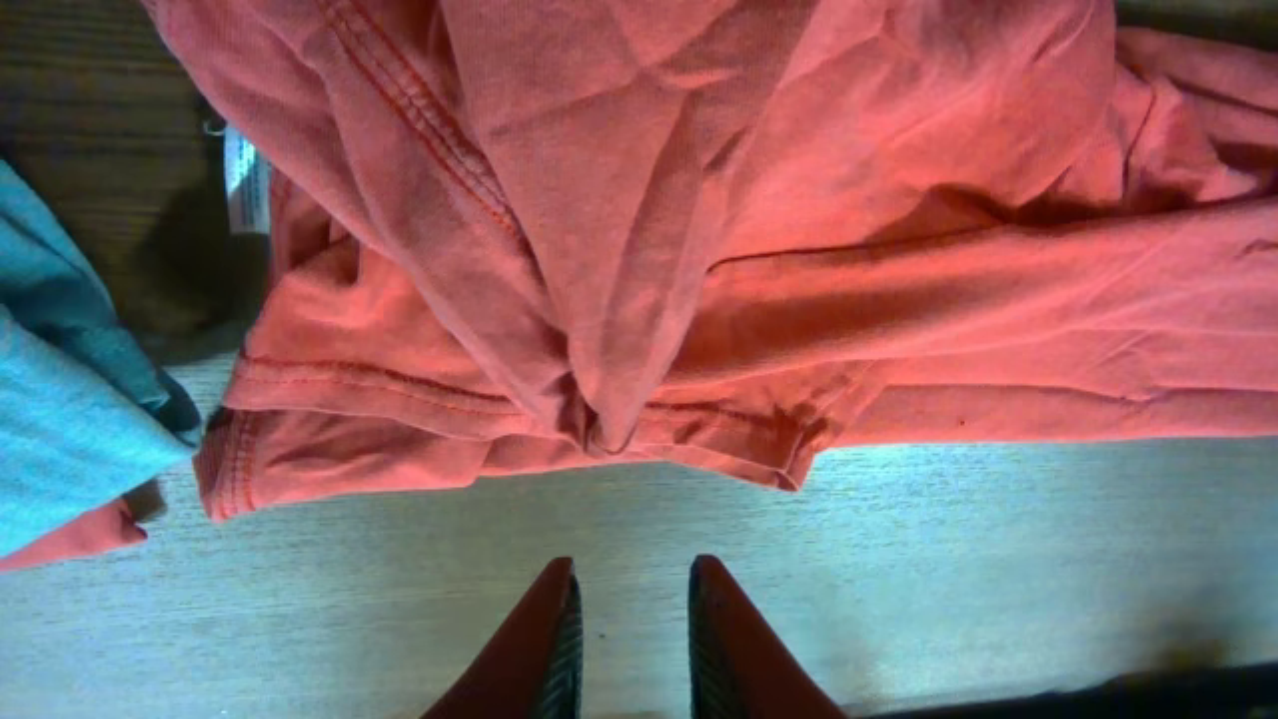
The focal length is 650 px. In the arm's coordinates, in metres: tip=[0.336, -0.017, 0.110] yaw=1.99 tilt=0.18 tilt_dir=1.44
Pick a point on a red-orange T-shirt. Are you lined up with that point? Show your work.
Red-orange T-shirt: at (801, 238)
Going straight down, the gripper lands at: (594, 358)
Offset right in the picture ≈ 0.065 m
Offset up in the picture ≈ 0.009 m
Picture right, in the arm's axes = (cos(yaw), sin(yaw)) = (cos(1.99), sin(1.99)) = (-0.407, 0.913)
Picture up, in the arm's axes = (-sin(yaw), cos(yaw)) = (-0.913, -0.407)
Move = offset right × picture right + offset up × picture up = 0.065 × (-0.407, 0.913) + 0.009 × (-0.913, -0.407) = (-0.035, 0.056) m
Target = tip + move = (0.336, -0.017) + (-0.035, 0.056) = (0.301, 0.039) m
Length of the move = √((-0.035)² + 0.056²) = 0.066 m
Lined up (within 0.02 m)? 0.066 ≥ 0.02, so no
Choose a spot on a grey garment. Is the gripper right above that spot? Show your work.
Grey garment: at (58, 400)
Going straight down, the gripper lands at: (594, 358)
Offset right in the picture ≈ -0.119 m
Offset up in the picture ≈ -0.005 m
Picture right, in the arm's axes = (cos(yaw), sin(yaw)) = (cos(1.99), sin(1.99)) = (-0.407, 0.913)
Picture up, in the arm's axes = (-sin(yaw), cos(yaw)) = (-0.913, -0.407)
Move = offset right × picture right + offset up × picture up = -0.119 × (-0.407, 0.913) + (-0.005) × (-0.913, -0.407) = (0.053, -0.107) m
Target = tip + move = (0.336, -0.017) + (0.053, -0.107) = (0.389, -0.124) m
Length of the move = √(0.053² + (-0.107)²) = 0.119 m
Lined up (within 0.02 m)? 0.119 ≥ 0.02, so no
